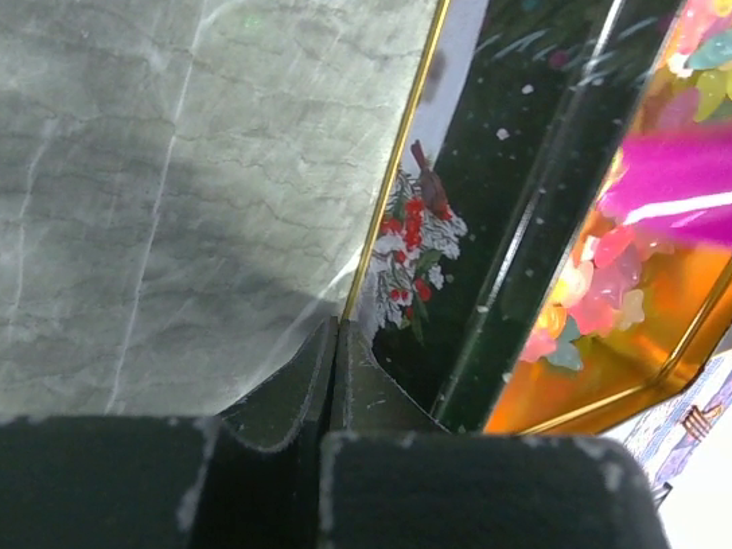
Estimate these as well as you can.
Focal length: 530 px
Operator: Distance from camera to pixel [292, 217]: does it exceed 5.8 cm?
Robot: Yes.
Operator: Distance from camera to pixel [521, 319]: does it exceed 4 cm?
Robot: Yes.
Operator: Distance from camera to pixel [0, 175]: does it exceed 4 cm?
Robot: Yes.
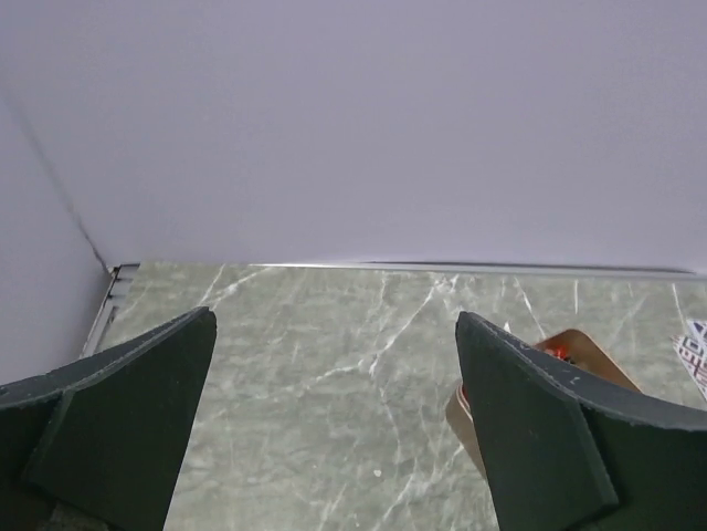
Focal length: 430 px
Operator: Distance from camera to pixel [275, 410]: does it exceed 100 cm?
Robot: No.
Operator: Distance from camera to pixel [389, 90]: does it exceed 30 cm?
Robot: Yes.
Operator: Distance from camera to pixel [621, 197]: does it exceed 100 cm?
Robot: No.
